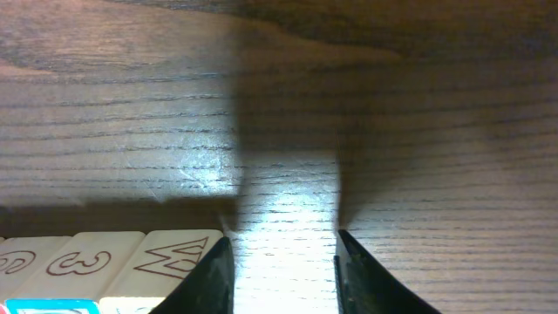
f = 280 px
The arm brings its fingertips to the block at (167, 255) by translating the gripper 3.5 cm left, 0.3 cm up and 0.2 cm back.
